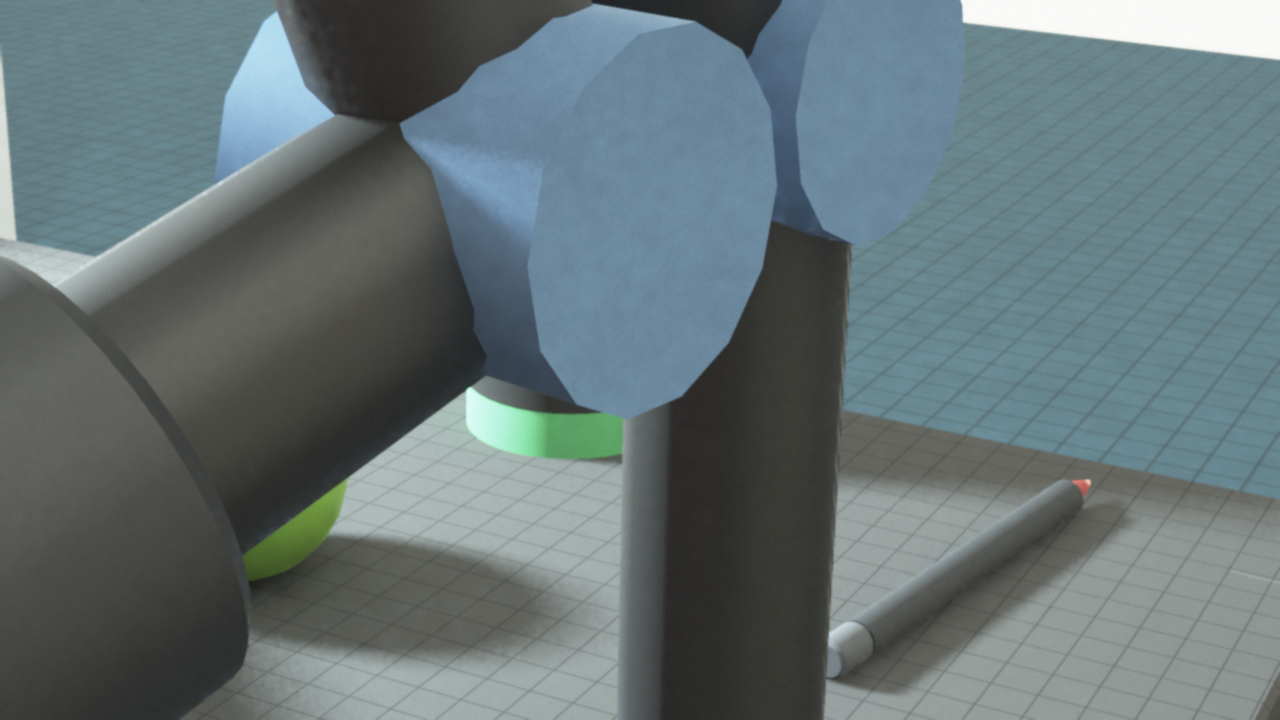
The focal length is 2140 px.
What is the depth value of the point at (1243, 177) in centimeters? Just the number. 385
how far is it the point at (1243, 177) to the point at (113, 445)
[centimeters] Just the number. 381
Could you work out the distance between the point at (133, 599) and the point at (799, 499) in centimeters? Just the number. 18
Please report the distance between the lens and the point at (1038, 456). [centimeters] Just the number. 68
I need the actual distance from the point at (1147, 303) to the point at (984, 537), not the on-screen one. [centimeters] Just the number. 265
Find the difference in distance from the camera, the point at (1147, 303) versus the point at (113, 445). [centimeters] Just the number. 293
